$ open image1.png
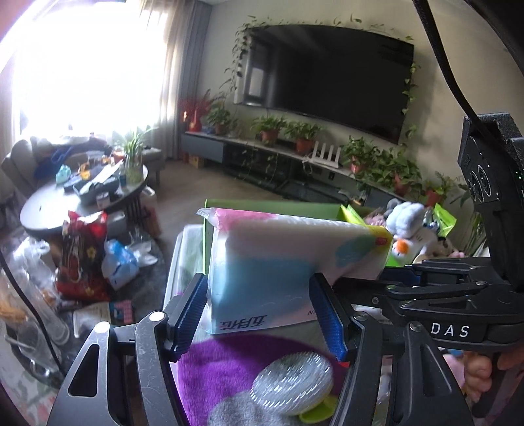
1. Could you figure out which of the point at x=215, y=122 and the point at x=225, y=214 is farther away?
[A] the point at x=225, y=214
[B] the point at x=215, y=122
[B]
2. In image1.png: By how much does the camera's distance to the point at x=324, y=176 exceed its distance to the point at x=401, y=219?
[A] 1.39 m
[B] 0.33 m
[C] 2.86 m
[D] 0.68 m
[A]
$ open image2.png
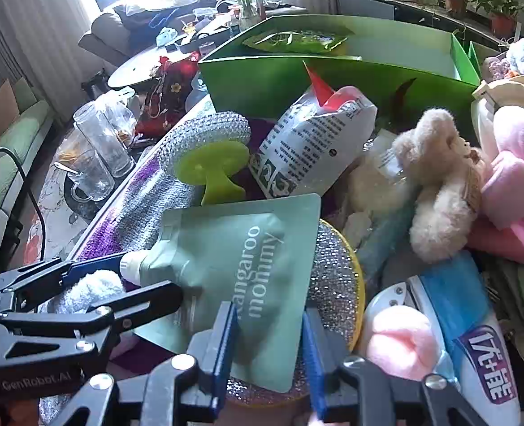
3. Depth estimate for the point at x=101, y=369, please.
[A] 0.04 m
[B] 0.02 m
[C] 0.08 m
[C]
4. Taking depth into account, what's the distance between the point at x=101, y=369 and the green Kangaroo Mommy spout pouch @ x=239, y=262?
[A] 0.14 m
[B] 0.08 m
[B]
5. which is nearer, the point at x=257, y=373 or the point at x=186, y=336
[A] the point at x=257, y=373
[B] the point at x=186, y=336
[A]
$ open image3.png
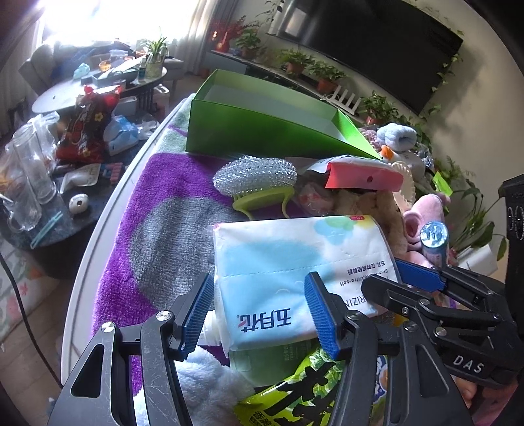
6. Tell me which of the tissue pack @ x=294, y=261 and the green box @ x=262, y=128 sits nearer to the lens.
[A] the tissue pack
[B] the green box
[A]
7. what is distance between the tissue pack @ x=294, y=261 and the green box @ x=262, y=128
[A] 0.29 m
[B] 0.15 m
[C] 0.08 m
[B]
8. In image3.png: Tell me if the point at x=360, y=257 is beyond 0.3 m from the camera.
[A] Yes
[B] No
[B]
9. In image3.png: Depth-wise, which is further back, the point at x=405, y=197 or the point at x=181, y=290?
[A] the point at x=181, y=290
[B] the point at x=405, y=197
[B]
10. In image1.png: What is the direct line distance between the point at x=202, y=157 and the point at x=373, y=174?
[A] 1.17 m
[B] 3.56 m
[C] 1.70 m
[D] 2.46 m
[C]
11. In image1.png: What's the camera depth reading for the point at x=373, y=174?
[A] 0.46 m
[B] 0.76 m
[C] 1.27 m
[C]
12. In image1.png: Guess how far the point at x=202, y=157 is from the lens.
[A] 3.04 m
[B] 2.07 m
[B]
